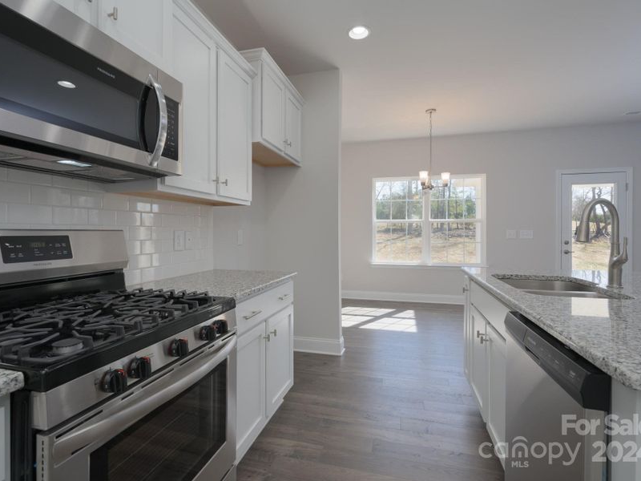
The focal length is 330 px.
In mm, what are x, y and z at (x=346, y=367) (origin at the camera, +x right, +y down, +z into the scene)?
(231, 1131, 2957)

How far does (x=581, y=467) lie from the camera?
2.65 feet

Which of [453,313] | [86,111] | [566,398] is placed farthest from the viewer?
[453,313]

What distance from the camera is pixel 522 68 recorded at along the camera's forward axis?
3.29 metres

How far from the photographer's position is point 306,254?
11.0 ft

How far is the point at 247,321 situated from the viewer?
5.43ft

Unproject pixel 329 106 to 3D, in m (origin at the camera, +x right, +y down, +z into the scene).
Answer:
(0.09, -1.32, 3.28)

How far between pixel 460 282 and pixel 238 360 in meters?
4.70

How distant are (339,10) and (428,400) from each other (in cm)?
289

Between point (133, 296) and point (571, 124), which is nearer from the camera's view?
point (133, 296)

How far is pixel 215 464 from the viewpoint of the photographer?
132cm

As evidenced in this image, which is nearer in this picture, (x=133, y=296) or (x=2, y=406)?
(x=2, y=406)

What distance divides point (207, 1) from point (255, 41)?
1.91 feet

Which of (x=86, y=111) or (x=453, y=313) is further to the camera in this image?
(x=453, y=313)

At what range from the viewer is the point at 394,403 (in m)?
2.34

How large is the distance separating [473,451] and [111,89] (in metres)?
2.41

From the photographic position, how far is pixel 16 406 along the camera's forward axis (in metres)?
0.68

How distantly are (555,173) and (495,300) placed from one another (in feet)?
15.2

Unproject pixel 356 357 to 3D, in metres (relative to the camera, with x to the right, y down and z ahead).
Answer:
(0.34, 1.12, 3.20)

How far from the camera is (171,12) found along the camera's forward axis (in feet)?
4.92

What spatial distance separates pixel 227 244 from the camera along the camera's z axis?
265 cm

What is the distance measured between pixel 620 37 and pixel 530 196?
2774 mm

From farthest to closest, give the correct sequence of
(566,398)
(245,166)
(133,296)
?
(245,166) > (133,296) > (566,398)
